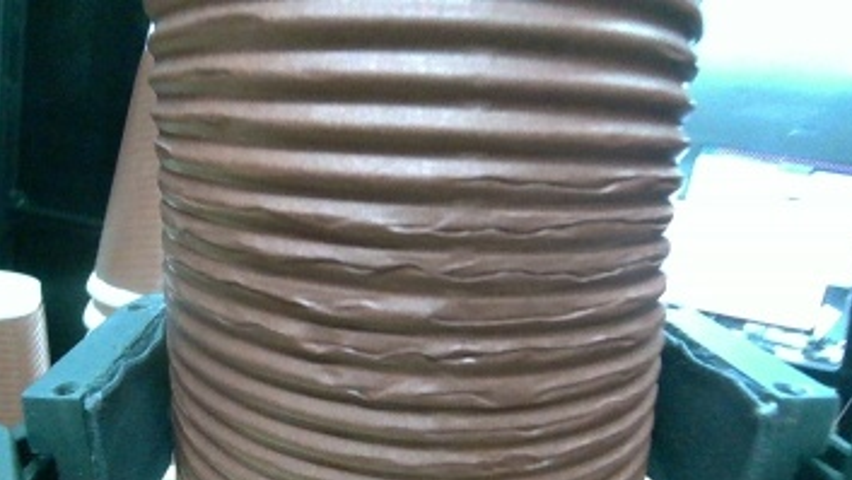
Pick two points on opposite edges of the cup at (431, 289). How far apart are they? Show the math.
Real span ≈ 6.2 cm
Edges: (167, 289), (662, 289)
Apparent span = 662 − 167 = 495 px
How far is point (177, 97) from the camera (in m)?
0.061
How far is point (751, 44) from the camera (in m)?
3.268
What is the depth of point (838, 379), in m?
1.071
